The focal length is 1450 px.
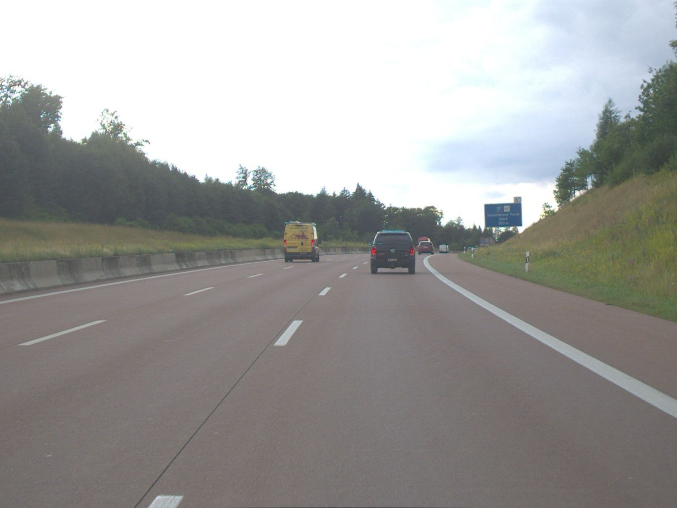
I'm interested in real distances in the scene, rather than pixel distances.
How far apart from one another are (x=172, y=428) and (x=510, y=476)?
3245 mm

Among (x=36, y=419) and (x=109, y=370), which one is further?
(x=109, y=370)

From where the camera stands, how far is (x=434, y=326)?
2440 cm

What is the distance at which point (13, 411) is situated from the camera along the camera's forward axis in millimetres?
12482

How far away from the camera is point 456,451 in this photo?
1029cm

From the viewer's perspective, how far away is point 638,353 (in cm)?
1903

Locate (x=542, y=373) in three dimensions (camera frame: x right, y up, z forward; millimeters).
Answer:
(2283, -1324, 16227)

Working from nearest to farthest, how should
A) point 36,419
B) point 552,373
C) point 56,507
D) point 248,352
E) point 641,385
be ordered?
point 56,507 < point 36,419 < point 641,385 < point 552,373 < point 248,352

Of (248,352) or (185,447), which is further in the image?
(248,352)

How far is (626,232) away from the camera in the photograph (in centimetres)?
6509

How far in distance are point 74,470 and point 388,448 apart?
7.61 feet

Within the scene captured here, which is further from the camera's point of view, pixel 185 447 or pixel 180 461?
pixel 185 447

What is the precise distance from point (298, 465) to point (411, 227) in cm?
5103

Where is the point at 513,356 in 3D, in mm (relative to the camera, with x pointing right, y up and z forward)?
(2206, -1289, 18327)

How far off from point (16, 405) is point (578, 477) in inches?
228

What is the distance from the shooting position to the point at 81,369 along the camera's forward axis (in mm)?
16342

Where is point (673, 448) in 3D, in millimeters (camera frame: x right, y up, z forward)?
(2432, -1396, 10516)

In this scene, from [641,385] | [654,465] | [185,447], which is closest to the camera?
[654,465]

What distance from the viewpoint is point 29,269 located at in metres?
39.4

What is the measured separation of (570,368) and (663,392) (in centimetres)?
261

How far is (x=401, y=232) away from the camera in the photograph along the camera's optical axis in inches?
2409

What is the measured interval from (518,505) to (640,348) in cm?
1194

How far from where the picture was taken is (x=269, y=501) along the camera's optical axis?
8.37 m
